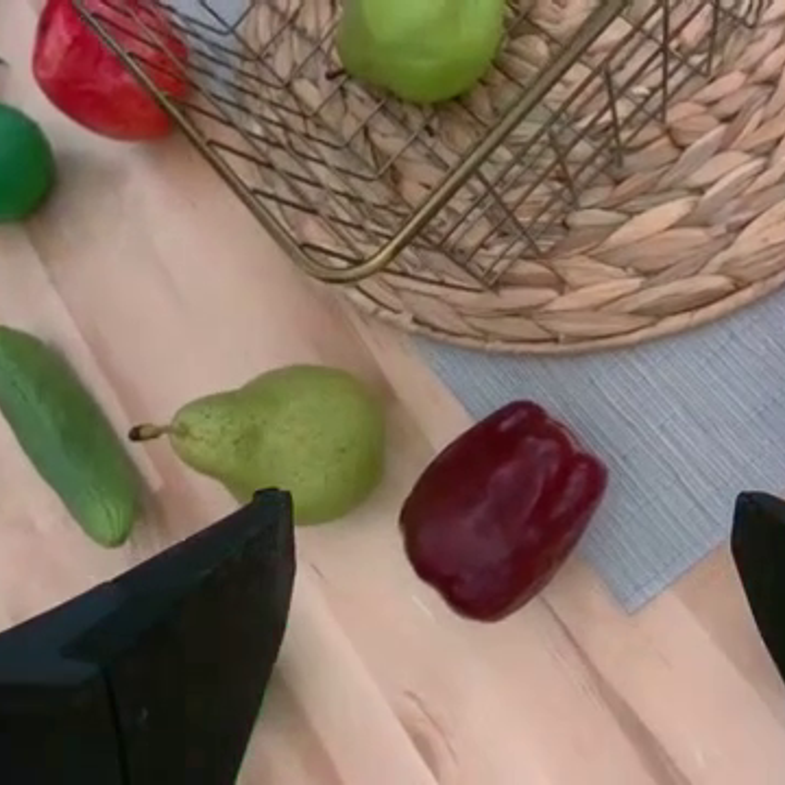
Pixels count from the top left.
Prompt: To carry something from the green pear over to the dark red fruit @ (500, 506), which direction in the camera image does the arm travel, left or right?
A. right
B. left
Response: A

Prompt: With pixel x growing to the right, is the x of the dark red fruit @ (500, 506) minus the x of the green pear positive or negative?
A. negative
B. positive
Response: B

